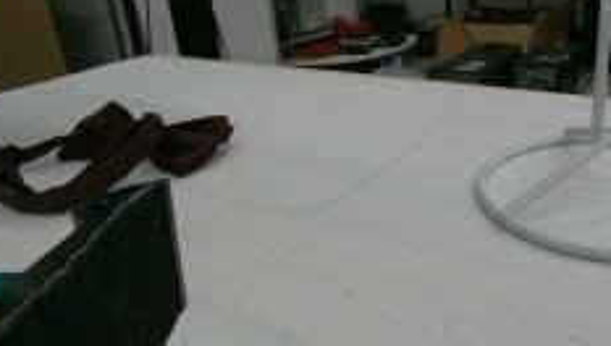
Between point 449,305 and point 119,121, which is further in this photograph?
point 119,121

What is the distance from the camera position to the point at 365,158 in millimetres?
351

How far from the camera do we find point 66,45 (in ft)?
8.189

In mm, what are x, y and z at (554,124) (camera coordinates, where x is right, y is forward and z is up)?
(166, 362, 33)

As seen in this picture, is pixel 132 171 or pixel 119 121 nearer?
pixel 132 171

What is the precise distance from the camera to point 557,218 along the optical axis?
0.254 meters

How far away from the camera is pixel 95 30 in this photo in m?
2.372

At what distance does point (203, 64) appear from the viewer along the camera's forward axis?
2.149ft

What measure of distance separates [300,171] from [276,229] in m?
0.069

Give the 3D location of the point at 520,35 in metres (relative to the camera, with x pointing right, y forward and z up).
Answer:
(0.928, 2.360, 0.597)

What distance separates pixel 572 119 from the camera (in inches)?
14.46

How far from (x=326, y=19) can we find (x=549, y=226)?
3.183 m

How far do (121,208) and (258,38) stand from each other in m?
2.744

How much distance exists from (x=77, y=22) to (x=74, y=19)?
0.060 ft

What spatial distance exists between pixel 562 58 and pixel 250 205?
1.675 metres

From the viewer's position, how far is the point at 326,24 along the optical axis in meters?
3.307

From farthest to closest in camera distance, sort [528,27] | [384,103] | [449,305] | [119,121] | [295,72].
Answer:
[528,27] > [295,72] > [384,103] > [119,121] > [449,305]

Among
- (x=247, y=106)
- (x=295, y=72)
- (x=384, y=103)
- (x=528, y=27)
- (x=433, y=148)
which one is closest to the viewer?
(x=433, y=148)

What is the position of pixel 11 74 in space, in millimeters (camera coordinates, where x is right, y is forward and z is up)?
(-924, 1973, 314)

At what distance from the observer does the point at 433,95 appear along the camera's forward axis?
44.9 cm

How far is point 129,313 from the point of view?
0.081m

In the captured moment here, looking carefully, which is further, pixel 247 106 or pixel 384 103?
pixel 247 106

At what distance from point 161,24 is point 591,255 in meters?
1.652
